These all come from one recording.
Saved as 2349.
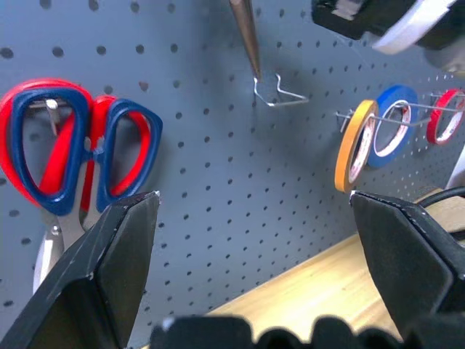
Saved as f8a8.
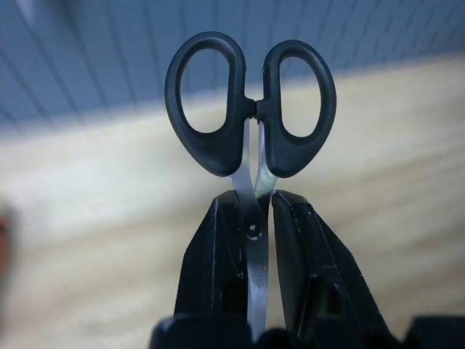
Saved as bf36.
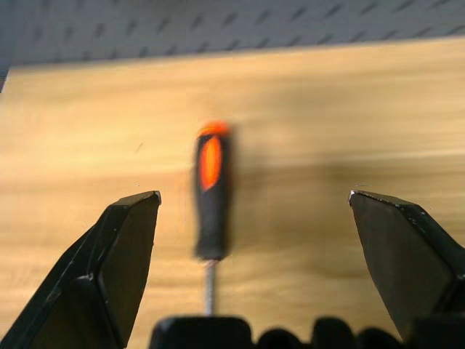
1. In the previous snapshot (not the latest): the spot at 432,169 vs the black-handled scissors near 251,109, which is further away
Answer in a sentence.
The spot at 432,169 is further away.
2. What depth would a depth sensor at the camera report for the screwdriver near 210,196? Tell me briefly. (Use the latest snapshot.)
Estimated at 18.0 centimetres.
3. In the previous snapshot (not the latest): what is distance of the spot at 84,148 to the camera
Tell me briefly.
23.4 centimetres, roughly.
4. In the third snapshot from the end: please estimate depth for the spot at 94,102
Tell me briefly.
Close to 18.4 centimetres.
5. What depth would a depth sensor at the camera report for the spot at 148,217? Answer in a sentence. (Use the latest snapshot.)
It's 9.4 centimetres away.
